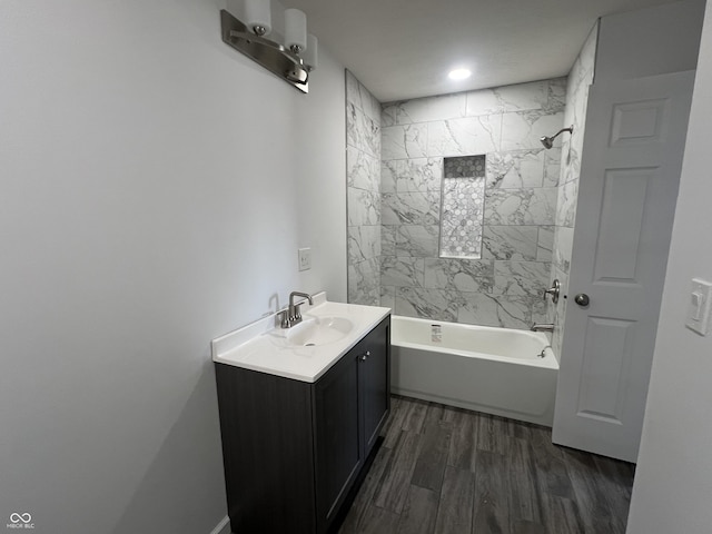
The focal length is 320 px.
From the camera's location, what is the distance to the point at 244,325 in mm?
1504

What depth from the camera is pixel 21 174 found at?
0.76 m

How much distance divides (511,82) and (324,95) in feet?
5.24

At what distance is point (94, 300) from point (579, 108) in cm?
269

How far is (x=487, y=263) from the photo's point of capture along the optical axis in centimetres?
288

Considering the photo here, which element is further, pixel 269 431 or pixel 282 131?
pixel 282 131

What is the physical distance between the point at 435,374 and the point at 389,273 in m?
1.15

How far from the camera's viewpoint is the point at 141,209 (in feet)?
3.41

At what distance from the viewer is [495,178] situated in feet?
9.07

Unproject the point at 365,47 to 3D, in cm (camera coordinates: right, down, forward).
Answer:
(6, -139, 201)

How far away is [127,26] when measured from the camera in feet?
3.17

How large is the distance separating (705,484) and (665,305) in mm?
436

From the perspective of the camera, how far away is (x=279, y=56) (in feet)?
5.15

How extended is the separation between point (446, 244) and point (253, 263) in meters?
2.06

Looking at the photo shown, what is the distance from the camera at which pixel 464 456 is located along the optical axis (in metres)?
1.92

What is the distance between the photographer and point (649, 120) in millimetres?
1631

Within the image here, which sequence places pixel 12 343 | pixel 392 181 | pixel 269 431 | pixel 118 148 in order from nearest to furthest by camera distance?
pixel 12 343
pixel 118 148
pixel 269 431
pixel 392 181

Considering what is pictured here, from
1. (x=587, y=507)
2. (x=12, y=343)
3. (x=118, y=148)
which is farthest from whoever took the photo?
(x=587, y=507)

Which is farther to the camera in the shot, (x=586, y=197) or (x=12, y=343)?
(x=586, y=197)

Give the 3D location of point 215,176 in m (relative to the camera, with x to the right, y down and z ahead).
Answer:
(-0.58, -0.38, 1.31)

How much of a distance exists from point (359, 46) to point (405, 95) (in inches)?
36.5

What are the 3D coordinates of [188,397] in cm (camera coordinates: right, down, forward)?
(-65, 51, 123)
